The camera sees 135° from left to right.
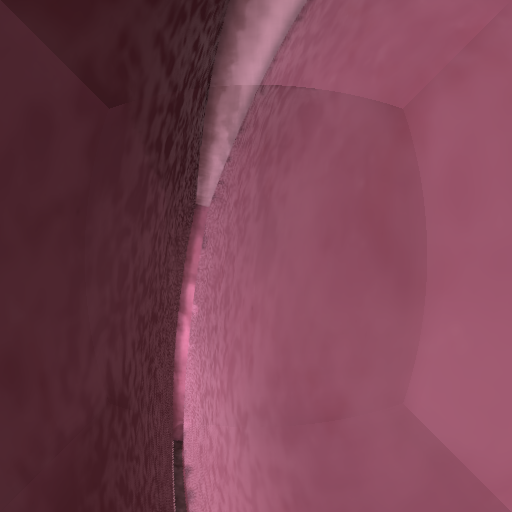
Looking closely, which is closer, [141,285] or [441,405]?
[441,405]

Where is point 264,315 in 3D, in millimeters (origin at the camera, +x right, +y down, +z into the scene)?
(6, 43, 155)

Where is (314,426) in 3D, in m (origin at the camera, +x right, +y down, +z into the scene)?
(0.025, 0.074, 0.072)

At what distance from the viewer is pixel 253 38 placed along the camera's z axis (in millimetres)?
273

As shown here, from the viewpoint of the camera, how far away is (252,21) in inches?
9.02

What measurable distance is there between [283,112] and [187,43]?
13.2cm

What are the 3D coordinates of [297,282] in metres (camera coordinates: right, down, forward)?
(0.023, 0.014, 0.117)

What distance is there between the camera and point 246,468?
0.122 meters

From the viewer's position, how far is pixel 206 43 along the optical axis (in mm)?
208

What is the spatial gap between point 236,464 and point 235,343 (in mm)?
136

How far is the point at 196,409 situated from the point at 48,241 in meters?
0.702

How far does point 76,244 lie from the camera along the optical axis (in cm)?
8.4

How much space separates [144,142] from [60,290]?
0.454 feet

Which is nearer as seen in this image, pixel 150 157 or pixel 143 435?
pixel 150 157

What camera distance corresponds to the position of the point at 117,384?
157mm

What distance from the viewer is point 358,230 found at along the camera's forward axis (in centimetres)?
7.6

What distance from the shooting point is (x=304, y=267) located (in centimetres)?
11.2

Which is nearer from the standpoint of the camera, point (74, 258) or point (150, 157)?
point (74, 258)

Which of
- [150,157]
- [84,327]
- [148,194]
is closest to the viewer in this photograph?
[84,327]

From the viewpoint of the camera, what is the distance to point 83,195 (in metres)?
0.082

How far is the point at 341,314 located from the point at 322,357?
2.1 cm

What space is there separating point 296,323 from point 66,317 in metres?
0.121

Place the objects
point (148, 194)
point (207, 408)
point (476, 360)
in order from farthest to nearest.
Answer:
point (207, 408) > point (148, 194) > point (476, 360)
